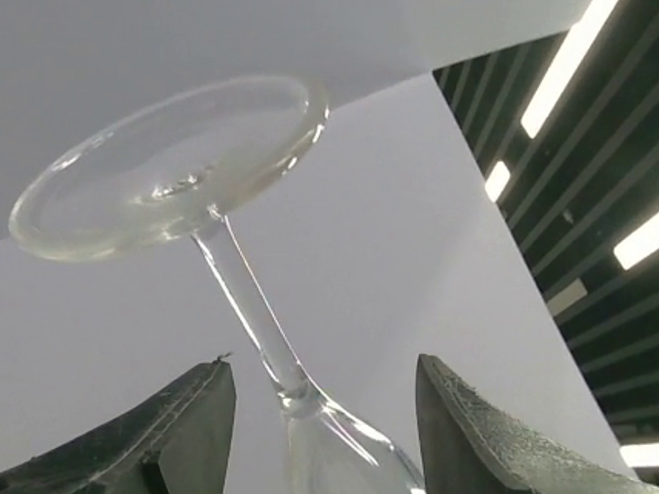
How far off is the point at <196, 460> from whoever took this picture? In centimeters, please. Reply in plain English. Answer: I'd estimate 10.4 cm.
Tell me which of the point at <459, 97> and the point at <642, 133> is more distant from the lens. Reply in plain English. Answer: The point at <459, 97> is further.
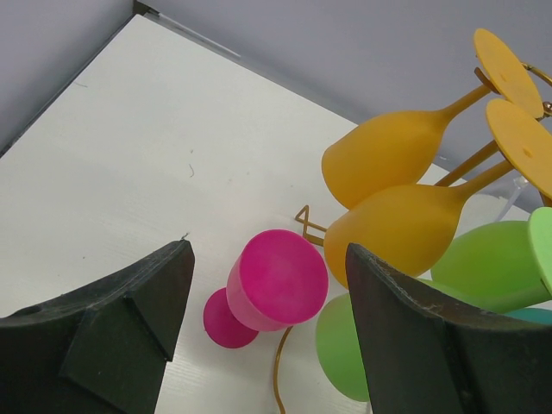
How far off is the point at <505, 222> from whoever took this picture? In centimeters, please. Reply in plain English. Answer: I'd estimate 29.8 cm.
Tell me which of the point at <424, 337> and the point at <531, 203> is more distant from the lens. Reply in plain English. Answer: The point at <531, 203> is further.
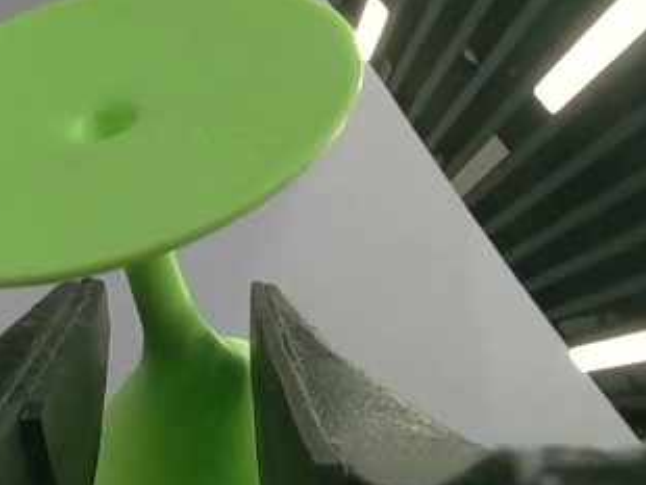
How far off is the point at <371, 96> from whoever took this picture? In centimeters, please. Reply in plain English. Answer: I'd estimate 94.2 cm.
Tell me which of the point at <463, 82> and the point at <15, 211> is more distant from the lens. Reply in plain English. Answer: The point at <463, 82> is further.
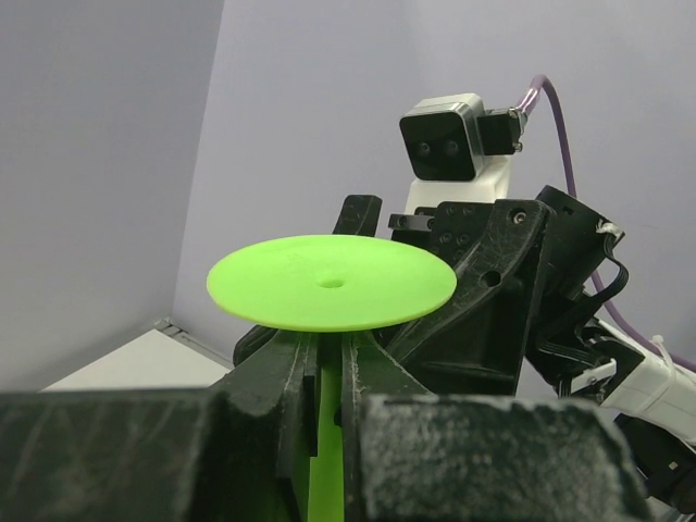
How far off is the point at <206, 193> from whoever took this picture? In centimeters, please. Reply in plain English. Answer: I'd estimate 88.9 cm.
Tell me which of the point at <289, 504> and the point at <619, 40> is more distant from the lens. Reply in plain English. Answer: The point at <619, 40> is further.
